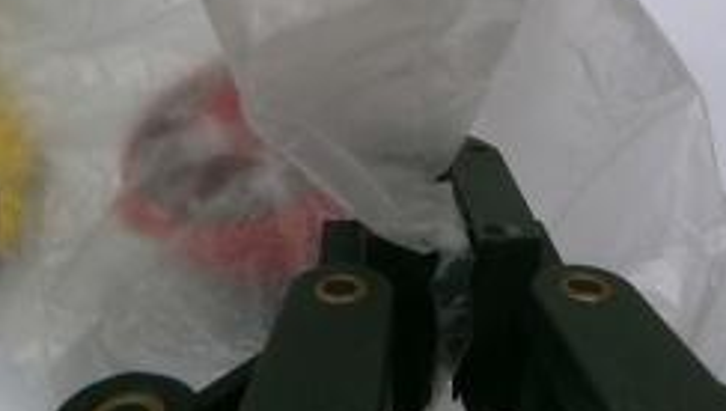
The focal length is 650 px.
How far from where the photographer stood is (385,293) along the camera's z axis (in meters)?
0.07

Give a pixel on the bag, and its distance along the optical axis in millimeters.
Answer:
[385, 1], 89 millimeters

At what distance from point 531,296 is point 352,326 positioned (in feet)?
0.07

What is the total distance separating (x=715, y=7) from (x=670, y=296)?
160mm

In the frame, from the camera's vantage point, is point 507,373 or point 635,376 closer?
point 635,376

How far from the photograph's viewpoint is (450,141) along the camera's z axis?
0.10 meters

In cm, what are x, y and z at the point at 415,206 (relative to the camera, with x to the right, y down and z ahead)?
(0.7, 0.0, 8.9)

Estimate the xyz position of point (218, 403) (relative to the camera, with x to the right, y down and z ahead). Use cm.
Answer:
(-1.4, 2.0, 6.6)

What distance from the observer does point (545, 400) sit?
0.242 feet

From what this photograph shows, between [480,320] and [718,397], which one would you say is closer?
[718,397]

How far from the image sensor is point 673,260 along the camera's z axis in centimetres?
17.9

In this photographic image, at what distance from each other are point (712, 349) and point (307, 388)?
15.7 centimetres

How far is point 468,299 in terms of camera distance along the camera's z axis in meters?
0.08

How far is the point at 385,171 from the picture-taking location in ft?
0.31

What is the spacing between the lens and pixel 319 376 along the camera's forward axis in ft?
0.20

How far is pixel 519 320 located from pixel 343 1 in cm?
4.9

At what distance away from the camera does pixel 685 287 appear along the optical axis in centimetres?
18.0
